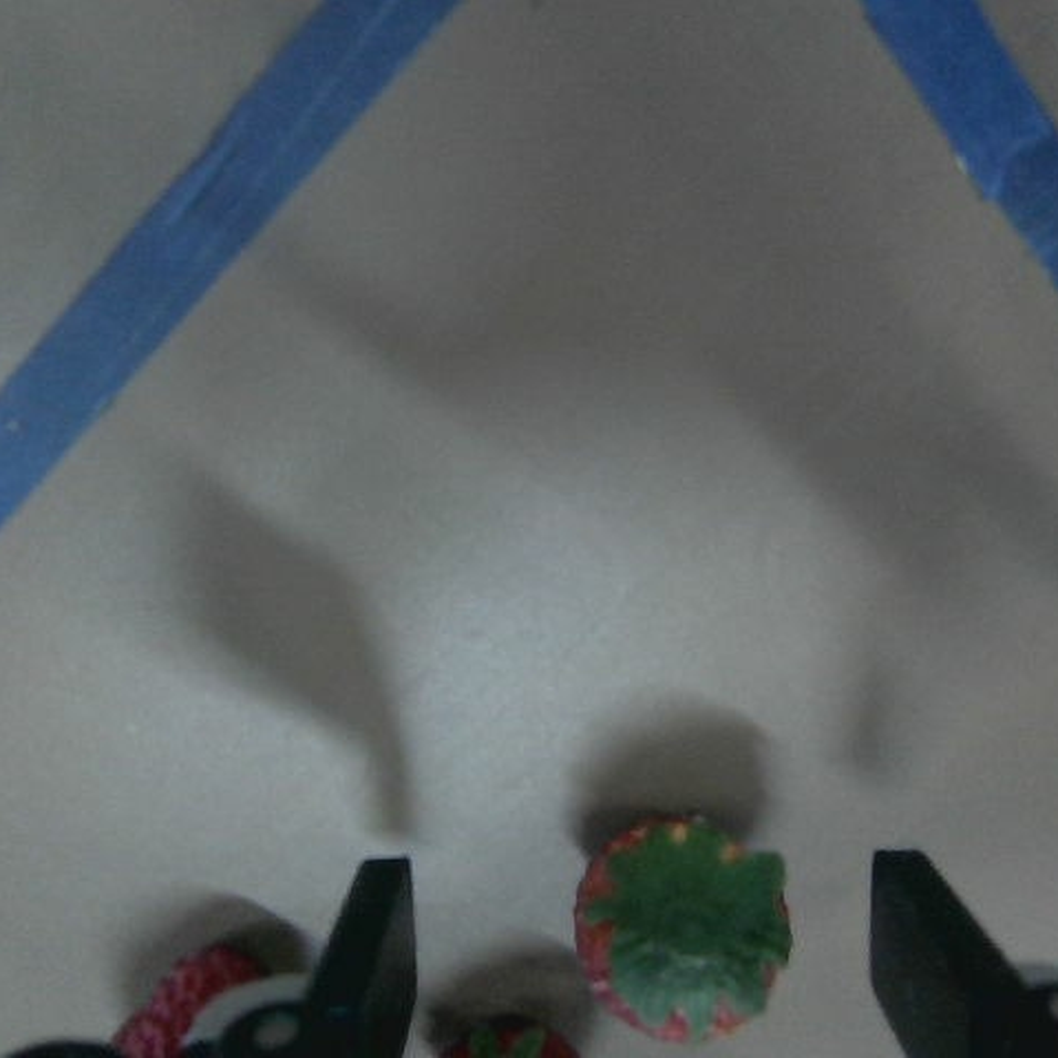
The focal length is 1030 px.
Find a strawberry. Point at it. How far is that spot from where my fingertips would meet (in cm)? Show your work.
Where the fingertips would meet: at (640, 900), depth: about 16.0 cm
Strawberry: at (683, 937), depth: about 13.6 cm
Ahead = object depth - fingertip depth = 13.6 - 16.0 = -2.4 cm
Right of the fingertips: about 0.4 cm
Down from the fingertips: about -0.4 cm
Total distance = sqrt(ahead^2 + right^2 + down^2) = sqrt((-2.4)^2 + 0.4^2 + (-0.4)^2) = 2.5 cm
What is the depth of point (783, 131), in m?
0.115
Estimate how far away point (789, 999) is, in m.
0.184
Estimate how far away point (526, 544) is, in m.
0.135
